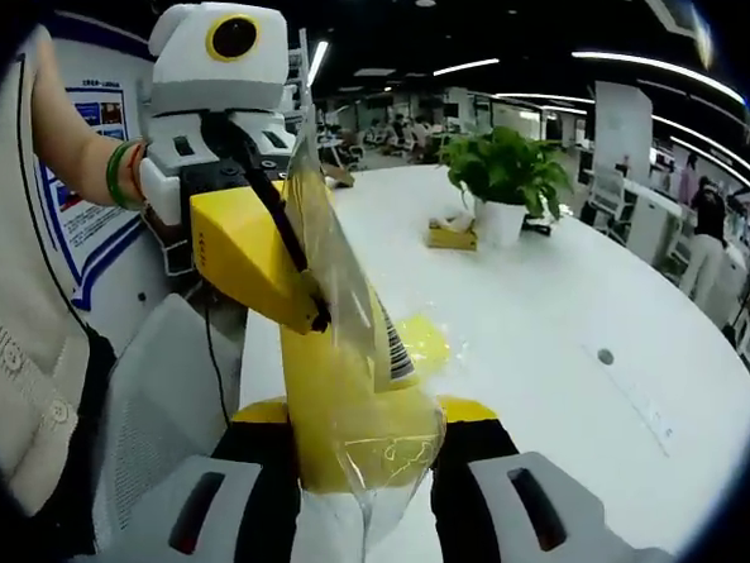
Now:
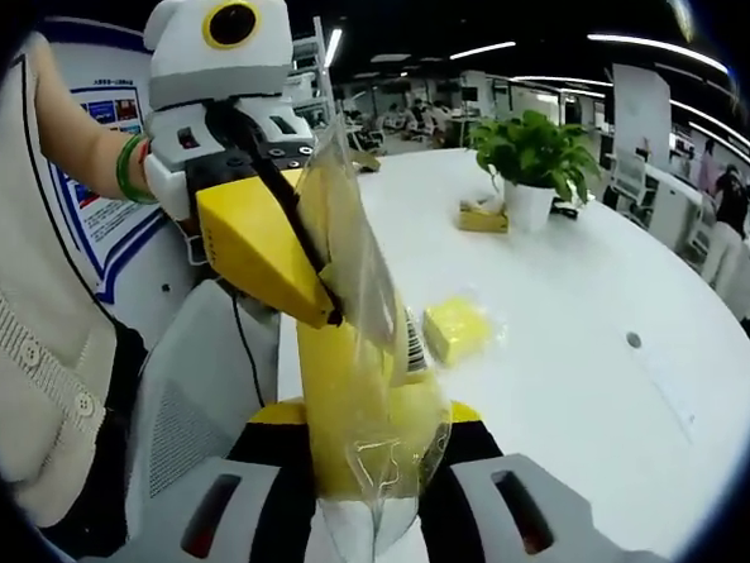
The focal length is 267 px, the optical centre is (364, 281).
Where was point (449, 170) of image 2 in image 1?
[422, 186]
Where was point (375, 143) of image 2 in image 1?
[354, 158]
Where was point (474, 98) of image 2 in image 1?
[455, 114]
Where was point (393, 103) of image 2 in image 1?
[375, 118]
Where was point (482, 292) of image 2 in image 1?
[447, 309]
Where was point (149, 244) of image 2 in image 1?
[127, 252]
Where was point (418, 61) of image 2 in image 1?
[401, 76]
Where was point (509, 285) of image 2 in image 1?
[474, 302]
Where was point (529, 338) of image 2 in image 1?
[493, 355]
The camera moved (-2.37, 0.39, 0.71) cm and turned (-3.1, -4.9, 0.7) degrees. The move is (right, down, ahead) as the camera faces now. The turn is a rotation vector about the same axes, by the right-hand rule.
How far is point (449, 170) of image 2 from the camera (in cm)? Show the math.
Same point in image 1: (422, 186)
Lens distortion: too large to triangulate
Estimated depth ≈ 120.2 cm
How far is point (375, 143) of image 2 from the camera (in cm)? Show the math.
Same point in image 1: (354, 158)
Lens distortion: too large to triangulate
Estimated depth ≈ 502.5 cm
